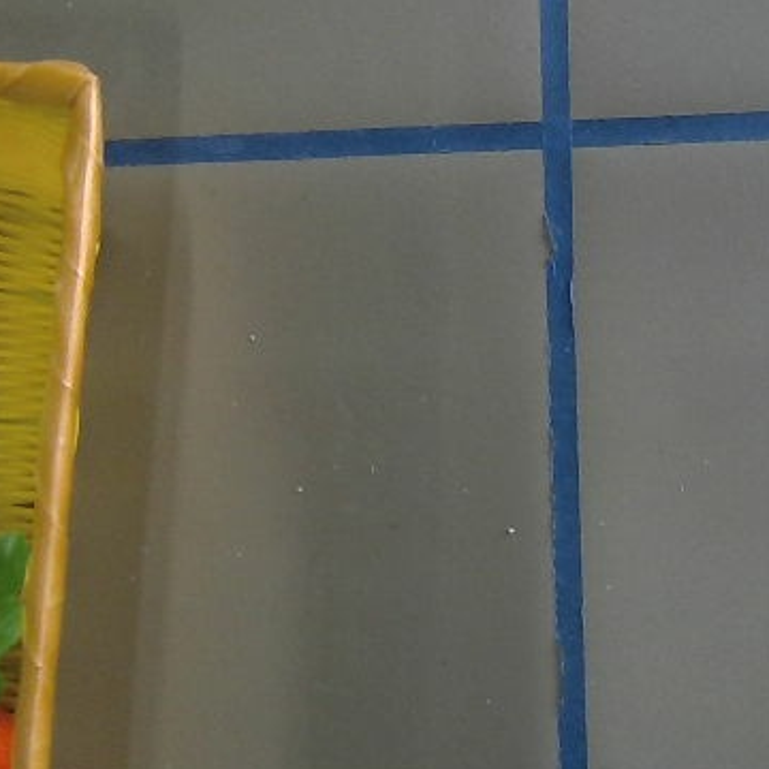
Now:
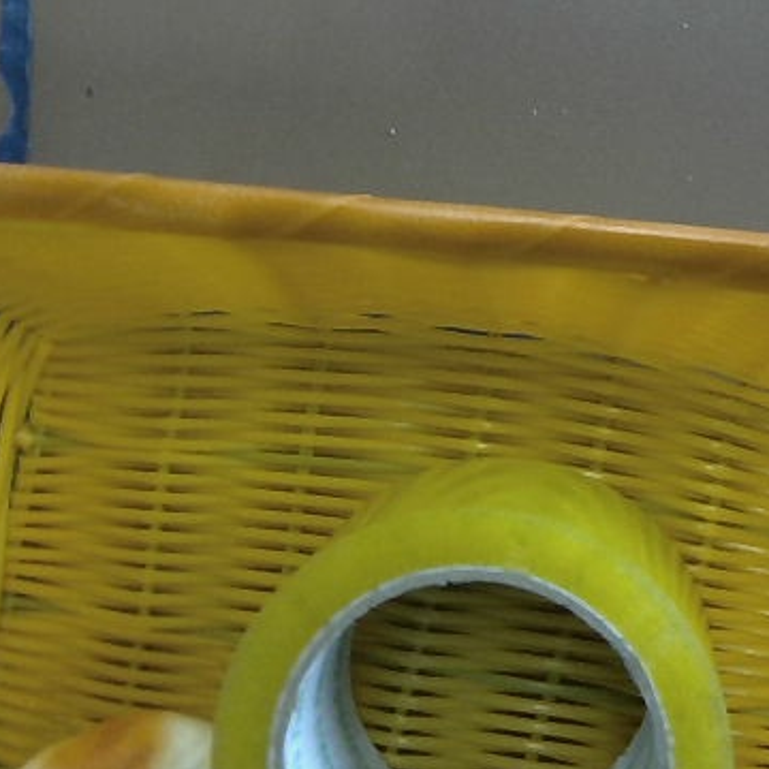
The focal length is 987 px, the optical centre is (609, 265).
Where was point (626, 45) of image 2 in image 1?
out of view
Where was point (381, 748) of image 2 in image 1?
out of view
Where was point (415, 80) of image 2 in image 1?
out of view
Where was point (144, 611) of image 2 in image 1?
out of view
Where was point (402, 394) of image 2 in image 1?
out of view
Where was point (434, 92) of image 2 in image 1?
out of view
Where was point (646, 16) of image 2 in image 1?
out of view
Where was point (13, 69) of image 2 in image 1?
out of view
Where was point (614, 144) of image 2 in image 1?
out of view
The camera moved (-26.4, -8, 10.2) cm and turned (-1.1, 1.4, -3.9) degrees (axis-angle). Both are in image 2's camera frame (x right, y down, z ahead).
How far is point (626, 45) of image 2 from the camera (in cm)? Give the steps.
Same point in image 1: out of view, so can't triangulate
Depth ≈ 26.4 cm
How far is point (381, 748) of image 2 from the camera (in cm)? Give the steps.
Same point in image 1: out of view, so can't triangulate
Depth ≈ 25.6 cm
